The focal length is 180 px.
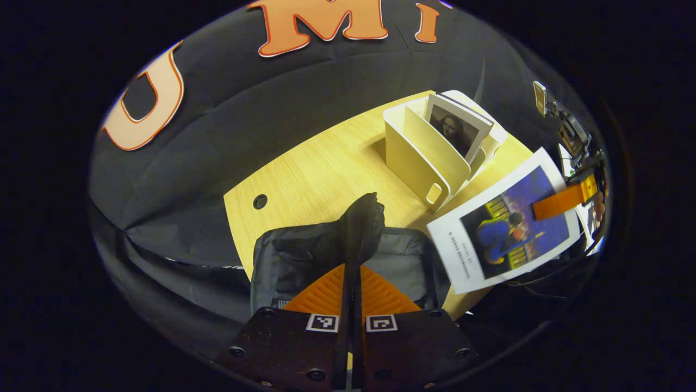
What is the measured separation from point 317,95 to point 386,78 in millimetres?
281

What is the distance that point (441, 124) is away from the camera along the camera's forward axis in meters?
0.355

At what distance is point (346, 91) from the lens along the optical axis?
465 mm

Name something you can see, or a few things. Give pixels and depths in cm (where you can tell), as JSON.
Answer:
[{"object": "light wooden worktop", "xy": [326, 169], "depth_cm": 52.8}, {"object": "cream plastic bookshelf", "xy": [429, 158]}, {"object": "black fabric schoolbag", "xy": [304, 256], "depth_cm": 34.7}]

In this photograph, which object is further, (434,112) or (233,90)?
(434,112)

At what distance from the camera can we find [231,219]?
0.500m

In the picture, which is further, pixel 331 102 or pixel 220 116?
pixel 331 102

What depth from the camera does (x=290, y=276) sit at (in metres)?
0.324

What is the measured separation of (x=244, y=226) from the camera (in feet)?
1.570

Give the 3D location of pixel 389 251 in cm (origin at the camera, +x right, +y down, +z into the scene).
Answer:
(9.3, 13.0, 35.3)

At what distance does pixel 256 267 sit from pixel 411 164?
0.443 metres

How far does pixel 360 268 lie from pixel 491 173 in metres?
0.590

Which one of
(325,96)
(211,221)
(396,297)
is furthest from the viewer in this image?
(211,221)

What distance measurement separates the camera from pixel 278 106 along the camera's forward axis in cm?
39.6

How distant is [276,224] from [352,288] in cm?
41.3

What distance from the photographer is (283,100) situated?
1.267ft

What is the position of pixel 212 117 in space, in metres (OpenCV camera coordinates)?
(-0.338, -0.235, 0.294)

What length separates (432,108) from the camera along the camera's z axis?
1.113 ft
